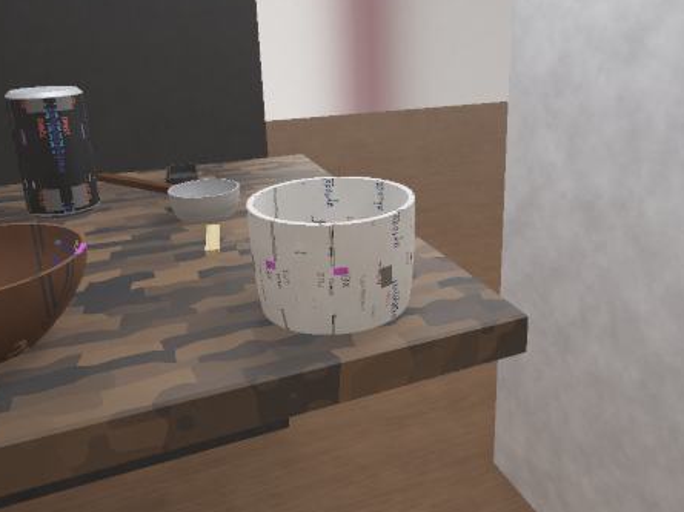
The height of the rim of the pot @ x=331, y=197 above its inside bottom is 70 millimetres.
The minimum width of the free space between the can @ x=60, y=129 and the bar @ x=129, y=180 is 54 millimetres.
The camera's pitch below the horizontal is 22°.
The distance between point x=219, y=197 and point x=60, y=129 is 165 millimetres.
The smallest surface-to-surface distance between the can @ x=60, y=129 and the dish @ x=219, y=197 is 88 millimetres.
